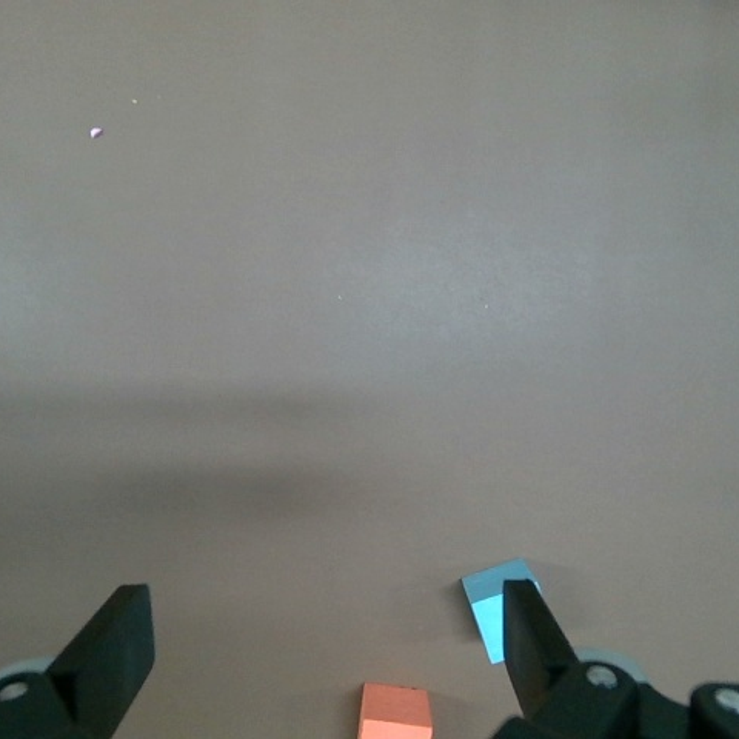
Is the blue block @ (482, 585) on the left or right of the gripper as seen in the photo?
Right
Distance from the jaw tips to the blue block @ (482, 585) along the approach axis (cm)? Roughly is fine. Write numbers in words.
Thirty-seven centimetres
